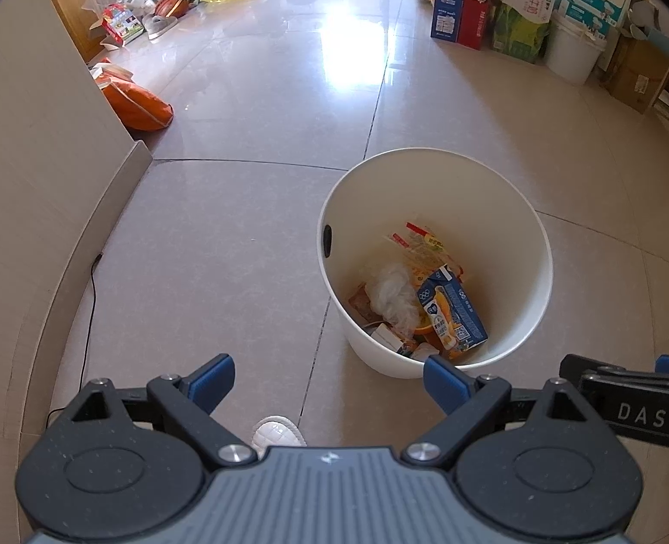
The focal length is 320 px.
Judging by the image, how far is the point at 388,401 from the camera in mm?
470

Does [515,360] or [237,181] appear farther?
[237,181]

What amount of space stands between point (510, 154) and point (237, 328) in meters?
0.746

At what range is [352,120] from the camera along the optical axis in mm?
747

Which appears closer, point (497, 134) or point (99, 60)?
point (497, 134)

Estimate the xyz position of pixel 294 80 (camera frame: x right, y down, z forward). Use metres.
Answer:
(-0.120, -0.587, 0.852)

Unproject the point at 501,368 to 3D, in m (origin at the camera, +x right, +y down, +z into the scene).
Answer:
(0.285, 0.163, 0.476)

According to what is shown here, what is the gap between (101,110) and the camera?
53.0cm

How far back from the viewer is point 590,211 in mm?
606

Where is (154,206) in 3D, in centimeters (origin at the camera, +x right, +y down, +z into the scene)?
(-43.1, -16.1, 67.5)

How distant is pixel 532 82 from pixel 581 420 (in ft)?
4.119

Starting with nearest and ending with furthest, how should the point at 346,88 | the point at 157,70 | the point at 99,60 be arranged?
1. the point at 346,88
2. the point at 157,70
3. the point at 99,60

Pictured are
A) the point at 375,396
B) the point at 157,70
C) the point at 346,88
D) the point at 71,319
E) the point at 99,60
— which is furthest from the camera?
the point at 99,60

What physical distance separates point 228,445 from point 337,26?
1.435 metres

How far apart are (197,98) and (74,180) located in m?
0.521

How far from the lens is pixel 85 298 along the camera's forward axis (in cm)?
58.0

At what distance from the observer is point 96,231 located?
611 millimetres

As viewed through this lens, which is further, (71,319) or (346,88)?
(346,88)

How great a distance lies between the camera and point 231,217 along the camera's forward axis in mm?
639

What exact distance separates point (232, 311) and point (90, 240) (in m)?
0.424

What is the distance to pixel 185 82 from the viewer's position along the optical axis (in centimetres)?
93.3

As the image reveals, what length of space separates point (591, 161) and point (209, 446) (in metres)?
1.072

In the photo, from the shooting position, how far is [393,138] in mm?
711
